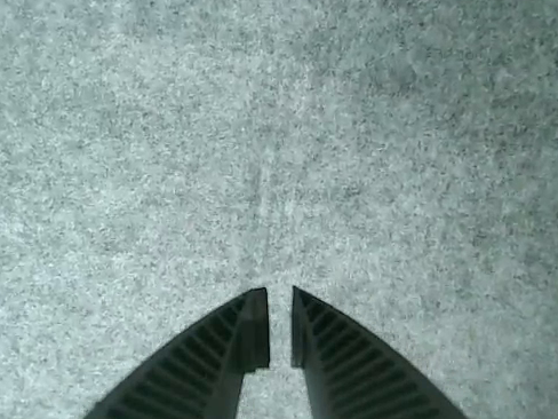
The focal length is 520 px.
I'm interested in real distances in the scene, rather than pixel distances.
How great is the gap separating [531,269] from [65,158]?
0.699ft

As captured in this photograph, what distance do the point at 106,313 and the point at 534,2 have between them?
22.9 cm

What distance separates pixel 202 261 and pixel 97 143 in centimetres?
6.9

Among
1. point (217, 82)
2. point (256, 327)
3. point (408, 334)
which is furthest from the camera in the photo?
point (408, 334)

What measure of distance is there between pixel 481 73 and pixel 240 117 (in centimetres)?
10.1

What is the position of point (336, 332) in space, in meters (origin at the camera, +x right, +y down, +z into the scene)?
(0.013, 0.027, 0.113)

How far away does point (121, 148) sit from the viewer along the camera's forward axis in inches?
9.01

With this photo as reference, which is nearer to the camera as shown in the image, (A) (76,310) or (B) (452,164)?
(B) (452,164)

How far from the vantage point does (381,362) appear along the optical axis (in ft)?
0.331

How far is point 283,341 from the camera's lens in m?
0.244

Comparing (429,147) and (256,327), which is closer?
(256,327)

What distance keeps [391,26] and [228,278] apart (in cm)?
13.0

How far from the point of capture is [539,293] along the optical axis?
0.230 metres

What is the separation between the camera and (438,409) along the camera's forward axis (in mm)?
86

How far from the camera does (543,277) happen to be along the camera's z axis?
0.751ft

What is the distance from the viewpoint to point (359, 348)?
0.349 feet

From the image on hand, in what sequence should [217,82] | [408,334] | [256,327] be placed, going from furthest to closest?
[408,334] > [217,82] > [256,327]

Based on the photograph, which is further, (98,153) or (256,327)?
(98,153)

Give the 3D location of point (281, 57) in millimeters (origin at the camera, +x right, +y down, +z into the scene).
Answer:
(1, -62, 214)

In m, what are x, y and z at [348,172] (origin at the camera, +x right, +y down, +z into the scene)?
(0.030, -0.016, 0.224)

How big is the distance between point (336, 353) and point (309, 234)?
127 mm

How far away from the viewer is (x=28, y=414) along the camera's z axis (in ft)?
0.865

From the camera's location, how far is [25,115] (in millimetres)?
229
